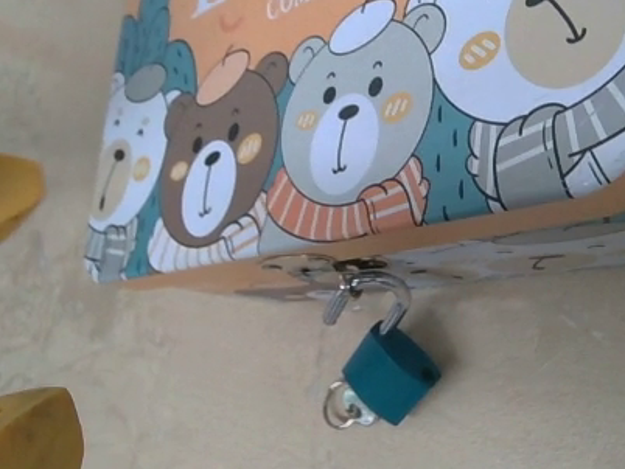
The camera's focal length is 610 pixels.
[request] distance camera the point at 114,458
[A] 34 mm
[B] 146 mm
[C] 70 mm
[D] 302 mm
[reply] [D]
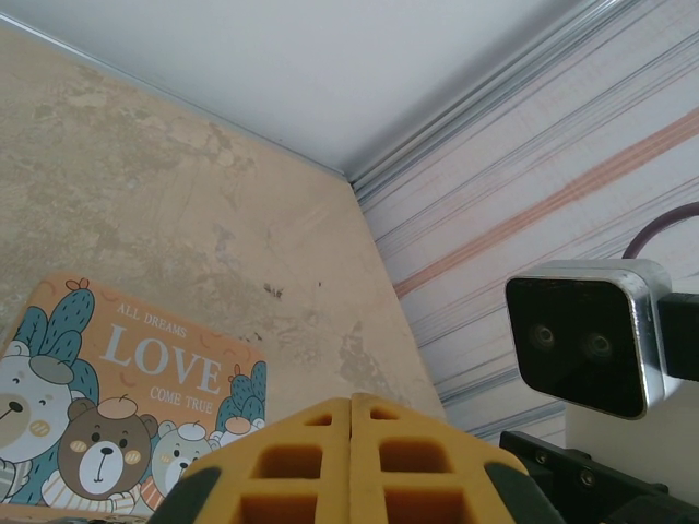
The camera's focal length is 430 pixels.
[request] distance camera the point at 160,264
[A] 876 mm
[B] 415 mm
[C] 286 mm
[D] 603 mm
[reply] [B]
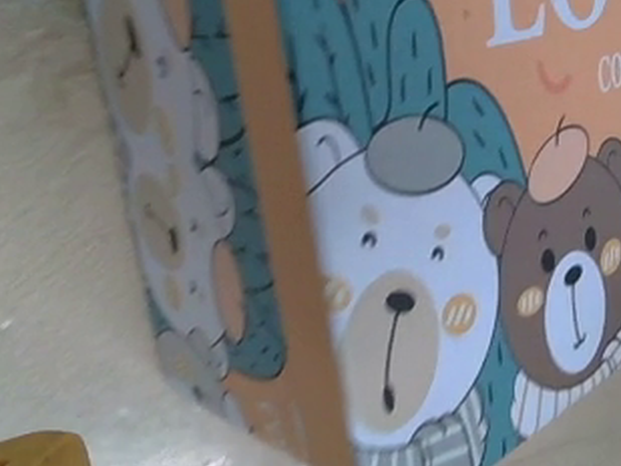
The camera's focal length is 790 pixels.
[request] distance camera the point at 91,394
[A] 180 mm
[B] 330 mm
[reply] [A]
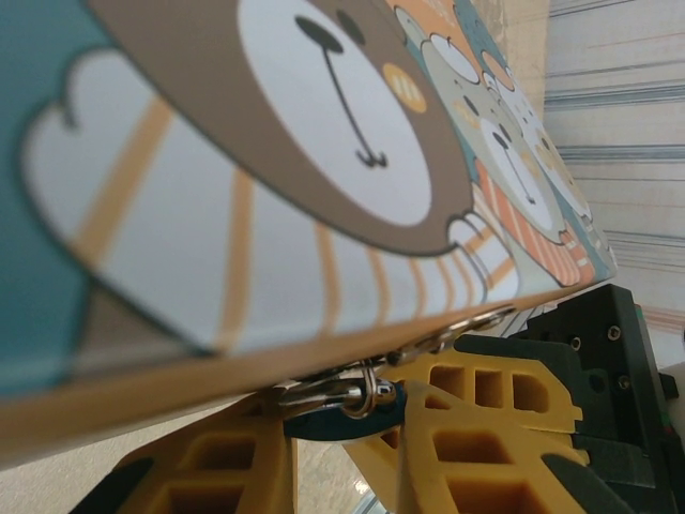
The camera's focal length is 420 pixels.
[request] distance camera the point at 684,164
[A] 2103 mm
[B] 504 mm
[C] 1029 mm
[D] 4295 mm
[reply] [B]
